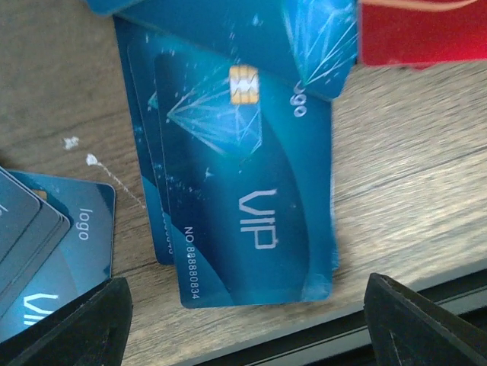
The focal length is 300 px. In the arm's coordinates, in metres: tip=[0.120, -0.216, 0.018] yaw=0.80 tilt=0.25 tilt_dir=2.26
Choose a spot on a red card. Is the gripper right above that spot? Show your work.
Red card: pixel (403, 32)
Where the gripper would land: (247, 280)
Error right in the image ≈ 0.047 m
Error up in the image ≈ 0.079 m
Image right, in the arm's axes = (cos(yaw), sin(yaw)) = (cos(0.80), sin(0.80)) = (0.697, 0.717)
Image up, in the arm's axes = (-sin(yaw), cos(yaw)) = (-0.717, 0.697)
Move = error right × image right + error up × image up = 0.047 × (0.697, 0.717) + 0.079 × (-0.717, 0.697) = (-0.024, 0.089) m
New position = tip + move = (0.120, -0.216) + (-0.024, 0.089) = (0.096, -0.127) m
Length of the move = √((-0.024)² + 0.089²) = 0.092 m
Lined up (within 0.02 m)? 0.092 ≥ 0.02, so no
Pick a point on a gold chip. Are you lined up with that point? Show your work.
Gold chip: pixel (244, 76)
Where the gripper would land: (247, 280)
Error right in the image ≈ 0.000 m
Error up in the image ≈ 0.068 m
Image right, in the arm's axes = (cos(yaw), sin(yaw)) = (cos(0.80), sin(0.80)) = (0.697, 0.717)
Image up, in the arm's axes = (-sin(yaw), cos(yaw)) = (-0.717, 0.697)
Move = error right × image right + error up × image up = 0.000 × (0.697, 0.717) + 0.068 × (-0.717, 0.697) = (-0.049, 0.047) m
New position = tip + move = (0.120, -0.216) + (-0.049, 0.047) = (0.071, -0.169) m
Length of the move = √((-0.049)² + 0.047²) = 0.068 m
Lined up (within 0.02 m)? 0.068 ≥ 0.02, so no
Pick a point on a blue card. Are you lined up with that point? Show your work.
Blue card: pixel (78, 264)
Where the gripper would land: (247, 280)
Error right in the image ≈ -0.060 m
Error up in the image ≈ 0.006 m
Image right, in the arm's axes = (cos(yaw), sin(yaw)) = (cos(0.80), sin(0.80)) = (0.697, 0.717)
Image up, in the arm's axes = (-sin(yaw), cos(yaw)) = (-0.717, 0.697)
Move = error right × image right + error up × image up = -0.060 × (0.697, 0.717) + 0.006 × (-0.717, 0.697) = (-0.046, -0.039) m
New position = tip + move = (0.120, -0.216) + (-0.046, -0.039) = (0.074, -0.255) m
Length of the move = √((-0.046)² + (-0.039)²) = 0.060 m
Lined up (within 0.02 m)? 0.060 ≥ 0.02, so no
